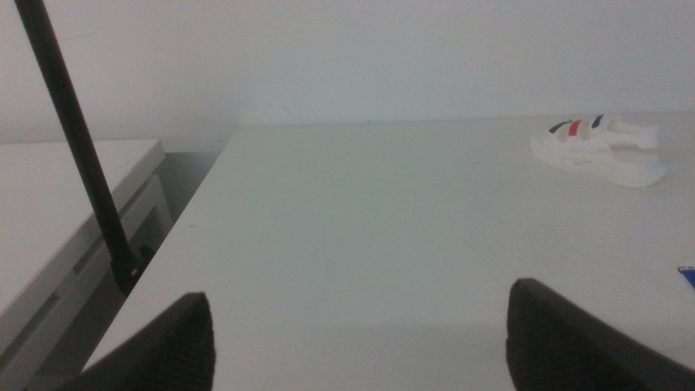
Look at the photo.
Q: Compute the distance between the fingertips and the thin black pole at <81, 152>. Use centimeters. Reply in plain English.
A: Looks like 39.3 centimetres.
Q: How far is the shoe at <599, 150> in front of your fingers, counting only the direction they point? Use centimeters. Reply in plain English.
A: Around 34.8 centimetres to go.
Q: Should you shift left or right to be lined up with the shoe at <599, 150>? Reply in plain English.
A: Should be right.
